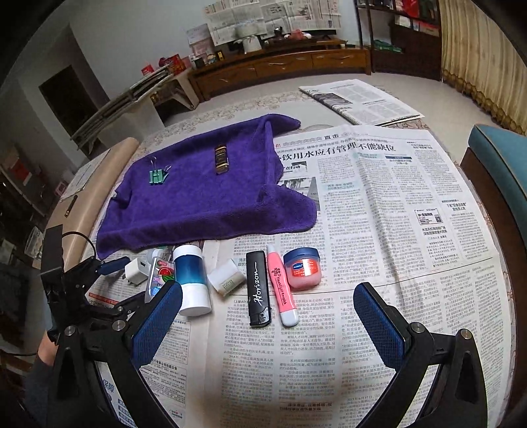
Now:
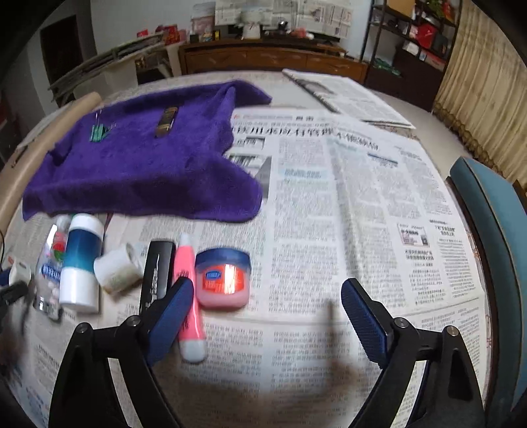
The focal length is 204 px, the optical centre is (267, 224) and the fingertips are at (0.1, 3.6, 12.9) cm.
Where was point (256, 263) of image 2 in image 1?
[322, 254]
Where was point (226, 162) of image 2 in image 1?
[288, 190]
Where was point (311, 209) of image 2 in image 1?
[351, 212]
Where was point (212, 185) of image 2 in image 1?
[282, 209]
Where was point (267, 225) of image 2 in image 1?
[324, 228]
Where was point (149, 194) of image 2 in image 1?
[235, 222]
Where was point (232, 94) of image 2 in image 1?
[270, 128]
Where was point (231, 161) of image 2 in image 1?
[291, 190]
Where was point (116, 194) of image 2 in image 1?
[207, 226]
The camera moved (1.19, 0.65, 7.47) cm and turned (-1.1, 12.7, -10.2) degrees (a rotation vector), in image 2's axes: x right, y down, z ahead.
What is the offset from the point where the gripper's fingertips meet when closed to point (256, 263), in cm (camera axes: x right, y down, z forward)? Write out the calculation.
Match in image 1: (322, 254)
Lens distortion: too large to triangulate
Depth ≈ 14.0 cm
Right of the camera = (x − centre x) × depth ÷ focal length = (256 − 267) × 14.0 ÷ 204 = -0.8 cm
Down from the camera = (y − centre y) × depth ÷ focal length = (263 − 224) × 14.0 ÷ 204 = 2.7 cm
Offset = (right, down, depth) − fingertips = (-0.8, 2.7, 14.0) − (0.1, 3.6, 12.9) = (-0.9, -0.9, 1.1) cm
Would the fingertips close on that exact spot? maybe
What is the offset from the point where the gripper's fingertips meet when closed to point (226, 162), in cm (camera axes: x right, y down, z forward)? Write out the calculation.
Match in image 1: (288, 190)
Lens distortion: too large to triangulate
Depth ≈ 14.9 cm
Right of the camera ≈ -3.1 cm
Down from the camera ≈ -4.8 cm
Offset = (right, down, depth) − fingertips = (-3.1, -4.8, 14.9) − (0.1, 3.6, 12.9) = (-3.2, -8.4, 2.0) cm
Would the fingertips close on that exact spot? no
